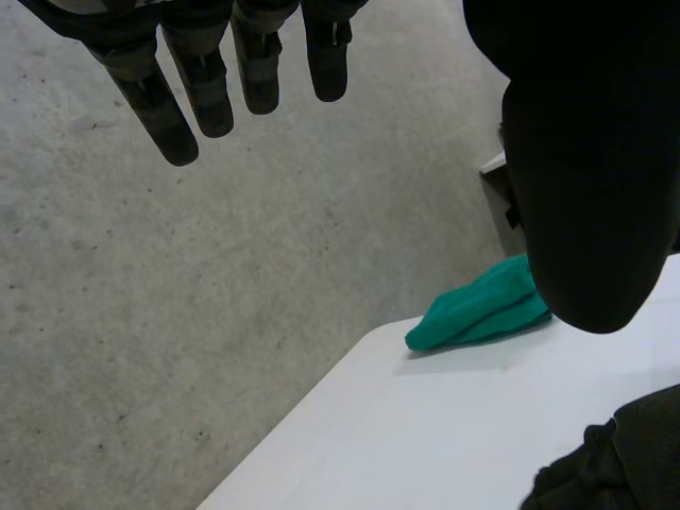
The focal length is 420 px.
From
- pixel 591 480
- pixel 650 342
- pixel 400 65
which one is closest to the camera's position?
pixel 591 480

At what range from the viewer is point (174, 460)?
0.576 metres

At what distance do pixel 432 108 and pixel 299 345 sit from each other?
0.942 meters

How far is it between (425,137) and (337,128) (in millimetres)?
384

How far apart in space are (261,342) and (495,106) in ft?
4.728

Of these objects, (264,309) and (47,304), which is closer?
(47,304)

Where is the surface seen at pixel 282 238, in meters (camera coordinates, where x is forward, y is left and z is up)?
(0.816, 0.115, 0.039)

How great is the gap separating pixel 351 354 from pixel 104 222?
1.645 feet

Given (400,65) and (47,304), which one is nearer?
(47,304)

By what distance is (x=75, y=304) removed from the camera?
543 mm

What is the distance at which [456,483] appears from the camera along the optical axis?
14.54 inches

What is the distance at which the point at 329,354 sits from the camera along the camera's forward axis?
0.827 metres

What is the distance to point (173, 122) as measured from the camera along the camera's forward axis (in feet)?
0.544

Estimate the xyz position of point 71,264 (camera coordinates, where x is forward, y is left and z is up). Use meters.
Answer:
(0.552, 0.359, -0.007)

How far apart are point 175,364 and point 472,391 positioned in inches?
16.43

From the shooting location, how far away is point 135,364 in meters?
0.574

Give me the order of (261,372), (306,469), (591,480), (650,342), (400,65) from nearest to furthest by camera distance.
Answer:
(591,480) < (650,342) < (306,469) < (261,372) < (400,65)

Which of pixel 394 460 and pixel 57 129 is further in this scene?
pixel 57 129

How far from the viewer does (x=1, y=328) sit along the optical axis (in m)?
0.483

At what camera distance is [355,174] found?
101.7cm

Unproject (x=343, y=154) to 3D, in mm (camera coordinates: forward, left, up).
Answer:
(1008, -7, 251)

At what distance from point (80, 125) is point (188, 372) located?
1.305 ft

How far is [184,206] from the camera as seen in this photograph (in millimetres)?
690
